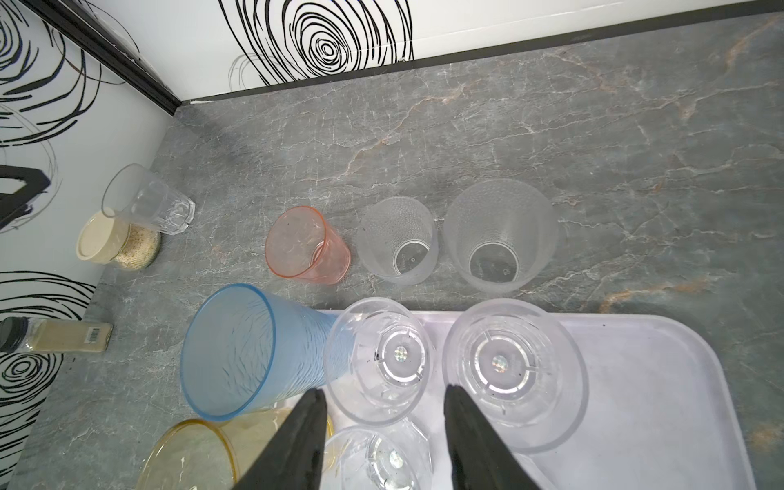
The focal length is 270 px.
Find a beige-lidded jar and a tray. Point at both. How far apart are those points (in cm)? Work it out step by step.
Beige-lidded jar: at (115, 242), depth: about 41.3 cm
Tray: at (657, 436), depth: about 20.5 cm
Offset in the image plane: about 62.4 cm
Depth offset = 41.3 - 20.5 = 20.8 cm
Distance = sqrt(offset in the image plane^2 + depth offset^2) = sqrt(62.4^2 + 20.8^2) = 65.8 cm
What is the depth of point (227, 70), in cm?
54.8
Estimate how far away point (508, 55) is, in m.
0.359
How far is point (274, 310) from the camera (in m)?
0.185
